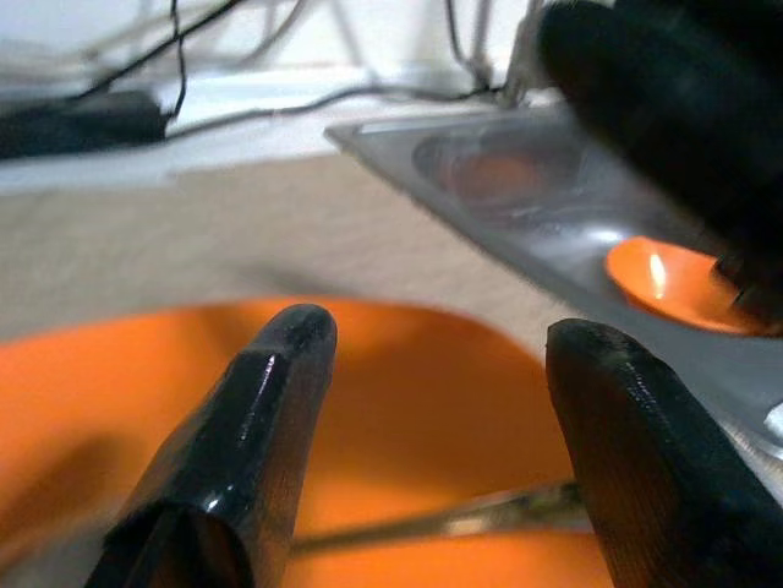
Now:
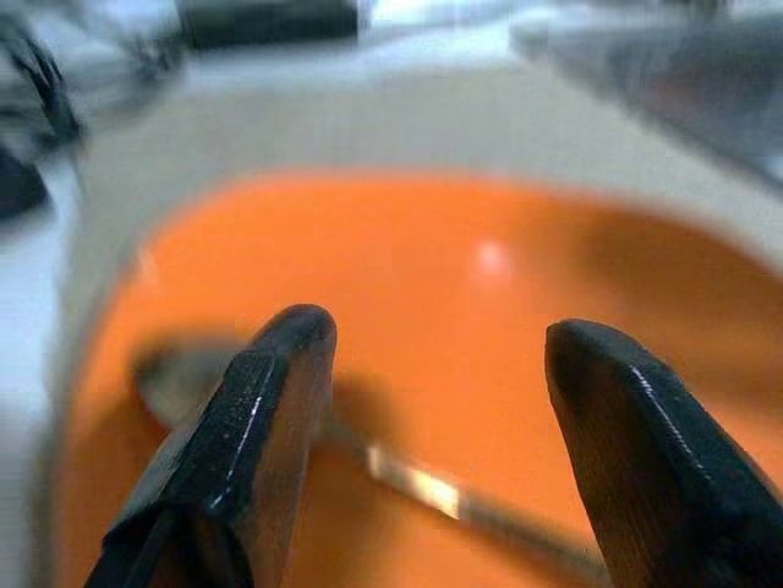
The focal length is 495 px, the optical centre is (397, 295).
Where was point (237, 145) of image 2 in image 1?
out of view
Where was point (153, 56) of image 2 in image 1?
out of view
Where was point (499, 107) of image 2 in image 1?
[290, 201]
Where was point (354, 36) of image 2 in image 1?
[163, 130]
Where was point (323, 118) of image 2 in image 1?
[94, 222]
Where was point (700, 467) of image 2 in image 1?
on the gripper
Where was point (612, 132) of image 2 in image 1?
[395, 222]
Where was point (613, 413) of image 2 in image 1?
on the gripper
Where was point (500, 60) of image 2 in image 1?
[308, 152]
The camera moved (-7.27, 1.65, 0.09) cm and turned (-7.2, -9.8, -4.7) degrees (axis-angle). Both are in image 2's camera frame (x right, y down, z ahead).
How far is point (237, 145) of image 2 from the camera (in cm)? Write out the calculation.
Match in image 1: out of view, so can't triangulate
Depth ≈ 26.4 cm
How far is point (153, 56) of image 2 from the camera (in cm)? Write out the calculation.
Match in image 1: out of view, so can't triangulate
Depth ≈ 32.4 cm
